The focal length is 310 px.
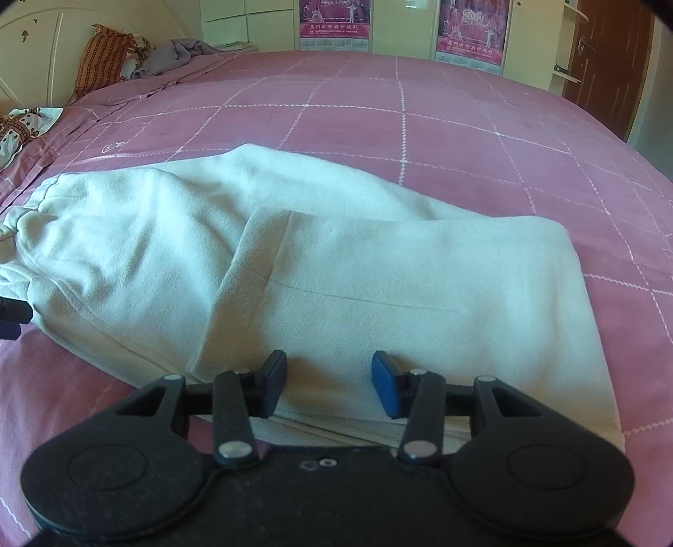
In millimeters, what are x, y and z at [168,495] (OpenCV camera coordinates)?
(-28, 36, 40)

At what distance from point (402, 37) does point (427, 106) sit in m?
1.34

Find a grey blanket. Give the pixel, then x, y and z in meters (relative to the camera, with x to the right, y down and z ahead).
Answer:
(168, 58), at (-0.602, -0.850, 0.827)

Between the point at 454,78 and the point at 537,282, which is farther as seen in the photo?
the point at 454,78

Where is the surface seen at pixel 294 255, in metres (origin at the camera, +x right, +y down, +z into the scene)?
(-0.022, -0.020, 0.197)

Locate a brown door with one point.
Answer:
[606,63]

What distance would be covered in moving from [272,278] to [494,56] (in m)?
1.88

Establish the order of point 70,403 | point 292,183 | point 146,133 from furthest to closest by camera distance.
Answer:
point 146,133
point 292,183
point 70,403

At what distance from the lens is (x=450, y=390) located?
92 mm

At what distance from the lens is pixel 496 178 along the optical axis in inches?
12.06

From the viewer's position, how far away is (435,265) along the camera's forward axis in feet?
0.63

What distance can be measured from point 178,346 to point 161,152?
33.9cm

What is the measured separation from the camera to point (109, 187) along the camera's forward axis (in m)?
0.26

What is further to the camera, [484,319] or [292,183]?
[292,183]

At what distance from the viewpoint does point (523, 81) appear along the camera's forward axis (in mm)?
1266

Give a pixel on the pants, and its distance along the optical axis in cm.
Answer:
(378, 286), 18.5 cm

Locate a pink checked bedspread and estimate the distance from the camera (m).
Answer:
[420,126], 0.387 m

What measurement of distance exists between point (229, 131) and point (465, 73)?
34.90 inches

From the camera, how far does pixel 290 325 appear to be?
171 millimetres

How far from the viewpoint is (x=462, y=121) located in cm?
40.6

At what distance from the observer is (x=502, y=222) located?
20.5 centimetres
